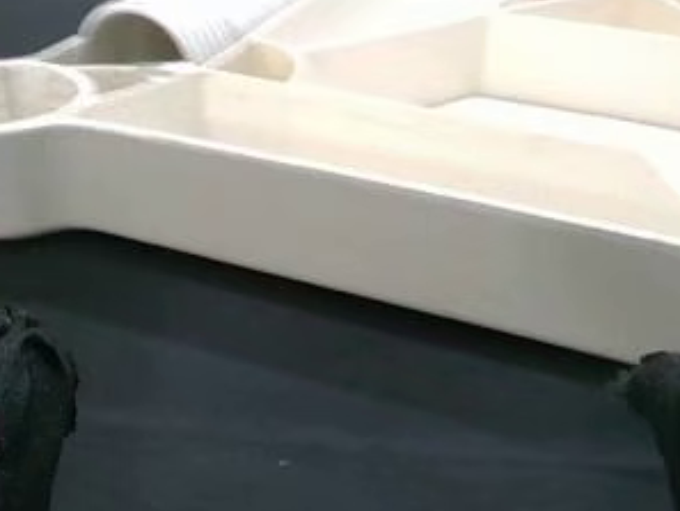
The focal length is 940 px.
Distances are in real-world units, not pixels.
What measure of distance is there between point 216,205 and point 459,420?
8.3cm

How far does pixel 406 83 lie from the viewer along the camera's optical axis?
0.326 metres

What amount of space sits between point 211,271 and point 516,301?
8.2cm

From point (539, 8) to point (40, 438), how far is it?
30.3 cm

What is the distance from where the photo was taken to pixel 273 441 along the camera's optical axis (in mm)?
199

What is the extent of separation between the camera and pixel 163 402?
208mm

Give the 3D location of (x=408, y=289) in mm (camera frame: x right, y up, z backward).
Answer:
(17, -9, -234)

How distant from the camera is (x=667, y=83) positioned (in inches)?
13.18

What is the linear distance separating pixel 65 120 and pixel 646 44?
20.2cm

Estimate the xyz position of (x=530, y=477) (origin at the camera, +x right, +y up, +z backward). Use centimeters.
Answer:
(3.9, -4.6, -19.5)

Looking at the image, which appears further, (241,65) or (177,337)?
(241,65)

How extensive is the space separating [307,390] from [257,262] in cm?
4.5

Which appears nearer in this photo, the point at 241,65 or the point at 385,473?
the point at 385,473

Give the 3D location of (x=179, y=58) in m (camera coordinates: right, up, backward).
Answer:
(-0.052, 0.064, -0.304)

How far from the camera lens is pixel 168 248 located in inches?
10.34

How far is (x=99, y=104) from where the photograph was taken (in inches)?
10.45

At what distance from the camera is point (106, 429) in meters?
0.199

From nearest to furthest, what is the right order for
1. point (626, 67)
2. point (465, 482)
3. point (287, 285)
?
point (465, 482) → point (287, 285) → point (626, 67)

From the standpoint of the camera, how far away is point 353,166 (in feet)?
0.836

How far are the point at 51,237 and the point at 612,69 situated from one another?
0.202 m

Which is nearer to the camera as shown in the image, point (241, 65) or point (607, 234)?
point (607, 234)

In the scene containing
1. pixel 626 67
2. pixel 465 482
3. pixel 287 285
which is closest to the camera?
pixel 465 482

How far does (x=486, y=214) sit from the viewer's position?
0.725 ft
